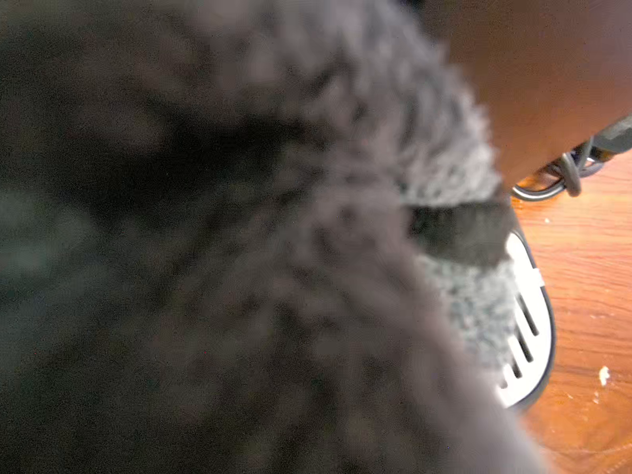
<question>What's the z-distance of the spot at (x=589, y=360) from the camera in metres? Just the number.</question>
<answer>0.142</answer>
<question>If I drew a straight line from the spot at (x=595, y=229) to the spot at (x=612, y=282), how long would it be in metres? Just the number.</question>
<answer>0.033</answer>
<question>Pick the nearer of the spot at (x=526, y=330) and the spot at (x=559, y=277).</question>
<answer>spot at (x=526, y=330)</answer>
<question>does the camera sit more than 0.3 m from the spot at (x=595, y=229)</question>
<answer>No</answer>
